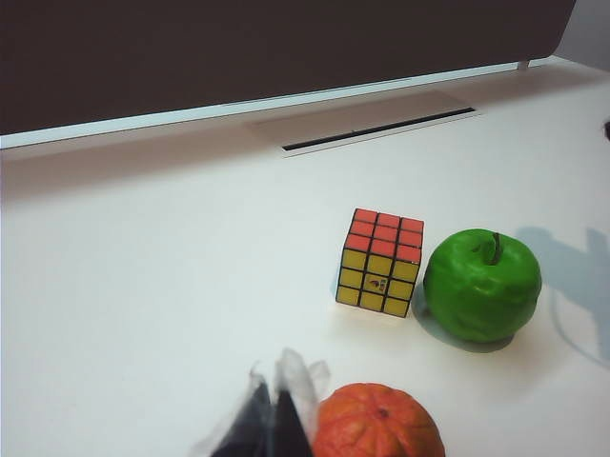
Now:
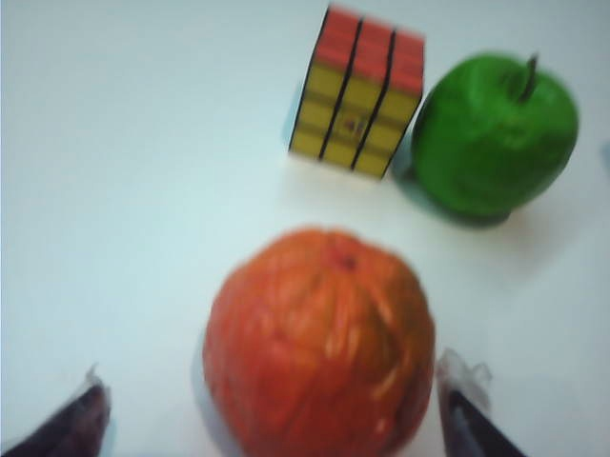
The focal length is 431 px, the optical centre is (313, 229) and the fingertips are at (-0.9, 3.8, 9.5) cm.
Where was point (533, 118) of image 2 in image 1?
[498, 276]
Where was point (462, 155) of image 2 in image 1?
[455, 302]
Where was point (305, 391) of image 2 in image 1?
out of view
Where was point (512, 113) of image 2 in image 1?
[482, 274]
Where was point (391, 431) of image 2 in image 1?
out of view
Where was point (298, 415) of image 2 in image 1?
out of view
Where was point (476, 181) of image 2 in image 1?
[468, 318]
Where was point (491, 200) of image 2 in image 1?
[485, 331]
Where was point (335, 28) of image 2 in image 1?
[360, 222]
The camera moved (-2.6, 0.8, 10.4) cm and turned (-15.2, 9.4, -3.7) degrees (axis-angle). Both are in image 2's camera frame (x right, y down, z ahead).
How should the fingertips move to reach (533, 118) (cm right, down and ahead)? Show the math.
Match in image 1: (498, 276)
Lens distortion: small
Corrected for the turn = (498, 276) rotated by (15.2, -9.4, 3.7) degrees = (420, 170)
Shift in x = 420 - 533 = -113 px
Pixels from centre = 420 - 313 = 107 px
Depth = (focal length × move right - pixels from centre × move ahead) / shift = (431 × (-2.6) - 107 × 10.4) / (-113) = (-1120.6 - 1112.8) / (-113) = -2233.4 / (-113) = 19.8 cm
Right of the camera = (x - centre x) × depth / focal length = (533 - 313) × 19.8 / 431 = 10.1 cm
Down from the camera = (y - centre y) × depth / focal length = (118 - 229) × 19.8 / 431 = -5.1 cm
From the fingertips = (right, down, depth) - fingertips = (10.1, -5.1, 19.8) - (-0.9, 3.8, 9.5) = (11.0, -8.9, 10.3) cm
Between the fingers? no
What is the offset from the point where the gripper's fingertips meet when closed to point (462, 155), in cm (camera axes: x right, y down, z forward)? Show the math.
Match in image 1: (455, 302)
Lens distortion: small
Corrected for the turn = (455, 302) rotated by (15.2, -9.4, 3.7) degrees = (377, 192)
Shift in x = 377 - 462 = -85 px
Pixels from centre = 377 - 313 = 64 px
Depth = (focal length × move right - pixels from centre × move ahead) / shift = (431 × (-2.6) - 64 × 10.4) / (-85) = (-1120.6 - 665.6) / (-85) = -1786.2 / (-85) = 21.0 cm
Right of the camera = (x - centre x) × depth / focal length = (462 - 313) × 21.0 / 431 = 7.3 cm
Down from the camera = (y - centre y) × depth / focal length = (155 - 229) × 21.0 / 431 = -3.6 cm
From the fingertips = (right, down, depth) - fingertips = (7.3, -3.6, 21.0) - (-0.9, 3.8, 9.5) = (8.2, -7.4, 11.5) cm
Between the fingers? no
